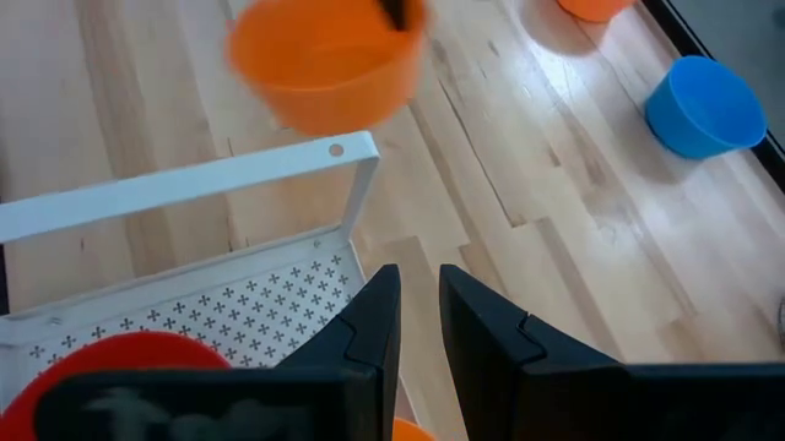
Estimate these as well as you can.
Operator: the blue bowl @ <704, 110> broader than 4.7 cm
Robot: yes
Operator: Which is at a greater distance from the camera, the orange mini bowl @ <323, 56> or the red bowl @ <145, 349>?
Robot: It's the orange mini bowl.
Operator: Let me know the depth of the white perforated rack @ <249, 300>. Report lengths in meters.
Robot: Looks like 0.278 m.
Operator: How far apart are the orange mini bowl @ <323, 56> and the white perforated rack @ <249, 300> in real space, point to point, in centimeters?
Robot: Close to 17.7 cm.
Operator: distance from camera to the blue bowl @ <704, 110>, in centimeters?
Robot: Depth: 46.2 cm.
